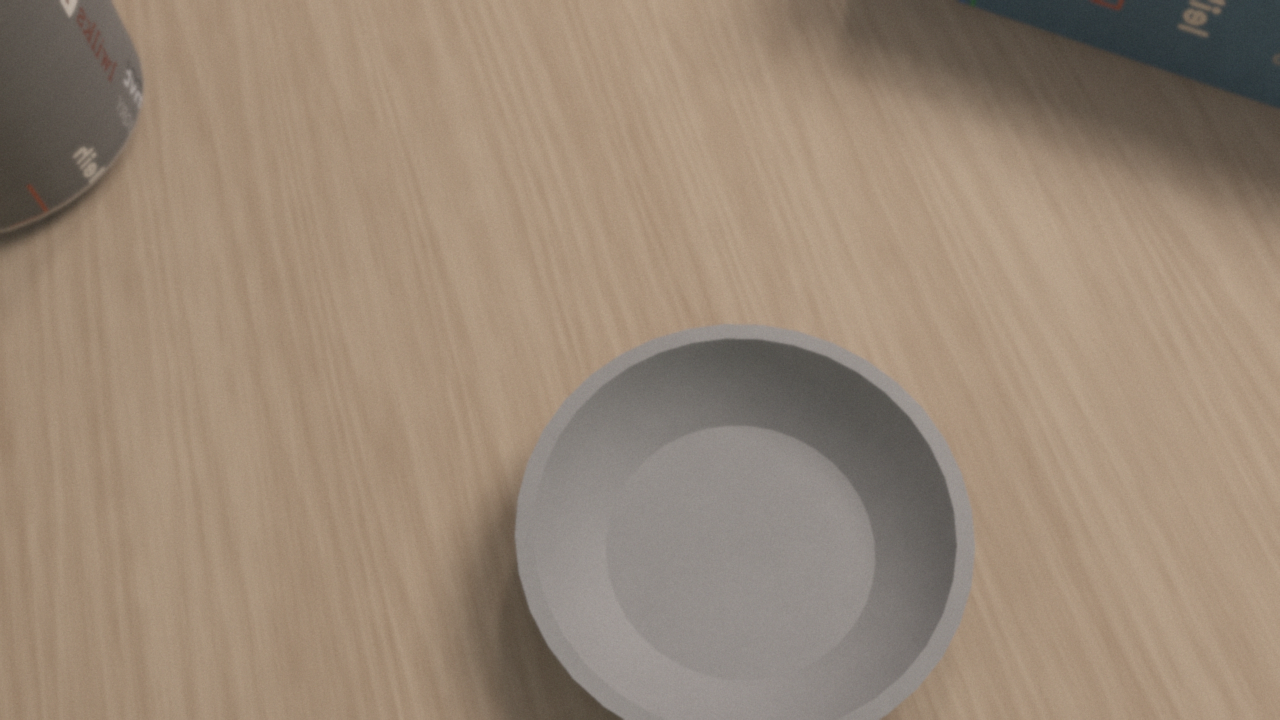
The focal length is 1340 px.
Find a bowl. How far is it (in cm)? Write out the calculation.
Pixel: (744, 531)
Edge pixels: (516, 522), (972, 522)
Apparent span = 972 - 516 = 456 px
Actual span ≈ 7.6 cm
Distance from the camera = focal length · actual span / apparent span = 1340 · 7.6 / 456 = 22.3 cm
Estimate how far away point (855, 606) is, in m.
0.230
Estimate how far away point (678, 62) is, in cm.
29.2
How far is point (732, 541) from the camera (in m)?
0.236
